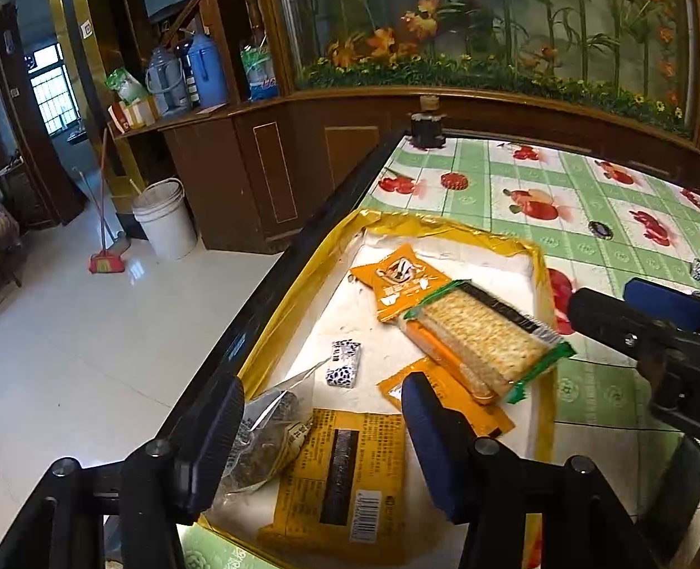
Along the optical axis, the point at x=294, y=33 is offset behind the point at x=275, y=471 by thirty-eight inches.
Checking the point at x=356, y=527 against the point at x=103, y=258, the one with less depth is the point at x=356, y=527.
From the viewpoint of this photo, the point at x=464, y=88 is forty-two inches away.
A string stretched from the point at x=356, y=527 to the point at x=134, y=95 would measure seventy-five inches.
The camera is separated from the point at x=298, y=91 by forty-nine inches.
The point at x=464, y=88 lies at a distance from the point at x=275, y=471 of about fifty-two inches.
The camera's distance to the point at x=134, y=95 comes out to fifty-one inches.
